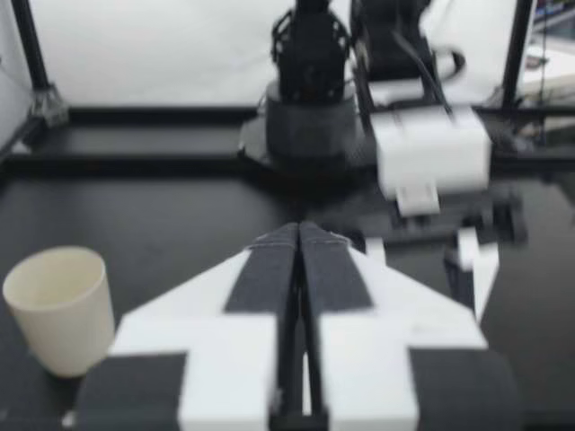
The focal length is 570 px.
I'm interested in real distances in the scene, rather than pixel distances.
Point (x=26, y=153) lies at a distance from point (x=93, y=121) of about 15 centimetres.
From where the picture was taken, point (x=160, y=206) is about 69 centimetres away.
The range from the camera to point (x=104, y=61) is 92 centimetres.
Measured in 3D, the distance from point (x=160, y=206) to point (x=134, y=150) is 16 centimetres.
